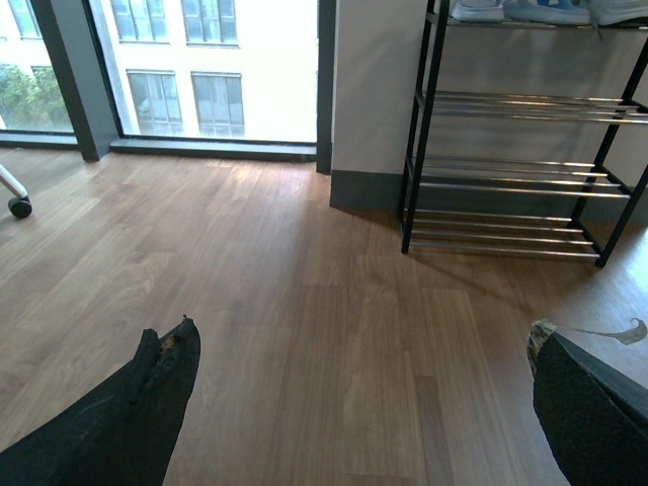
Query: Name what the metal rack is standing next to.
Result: A pale wall with a dark base
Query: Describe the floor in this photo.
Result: The floor is brown wood or wood-look planks, mostly bare.
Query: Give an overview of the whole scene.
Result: A mostly empty stretch of wood-look floor leads to large windows on the left and a pale wall on the right, where a metal rack holds shoes on its highest visible shelf. Part of a wheeled leg shows at the left edge, and another building is visible through the glass. Two dark gripper fingers reach in from the bottom corners, the right one with a torn-looking strip at its tip.
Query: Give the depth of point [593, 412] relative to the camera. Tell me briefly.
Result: About 77 millimetres from the camera.
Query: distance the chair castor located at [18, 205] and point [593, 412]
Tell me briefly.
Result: Approximately 1426 millimetres.
